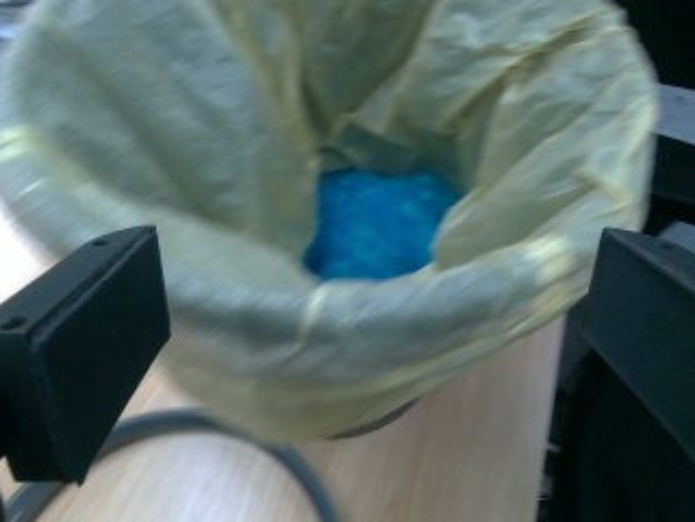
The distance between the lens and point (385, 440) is 36.6cm.
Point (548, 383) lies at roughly 39.4cm from the camera.
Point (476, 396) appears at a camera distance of 38.5cm.
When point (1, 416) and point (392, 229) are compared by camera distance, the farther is point (392, 229).
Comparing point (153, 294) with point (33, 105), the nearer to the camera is point (153, 294).
